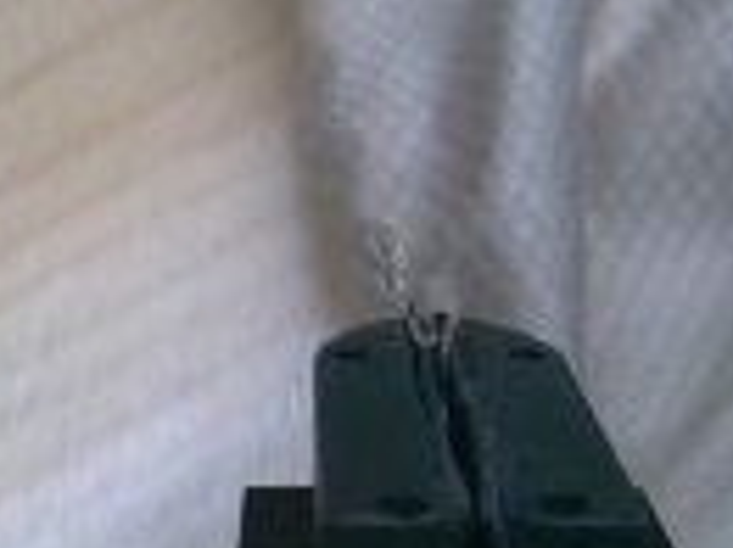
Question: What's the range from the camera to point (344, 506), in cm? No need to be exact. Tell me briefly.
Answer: Looking through the camera, point (344, 506) is about 8 cm away.

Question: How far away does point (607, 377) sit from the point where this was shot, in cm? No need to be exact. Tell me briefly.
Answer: Measured from the camera, point (607, 377) is 12 cm away.

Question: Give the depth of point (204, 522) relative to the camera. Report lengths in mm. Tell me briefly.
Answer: Point (204, 522) lies at roughly 128 mm from the camera.

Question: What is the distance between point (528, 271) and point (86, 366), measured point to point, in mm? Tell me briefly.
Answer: The real-world distance between point (528, 271) and point (86, 366) is approximately 53 mm.

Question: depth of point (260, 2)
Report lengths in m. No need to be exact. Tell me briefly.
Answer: Point (260, 2) is at a depth of 0.17 m.

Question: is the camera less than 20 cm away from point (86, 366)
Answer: Yes.

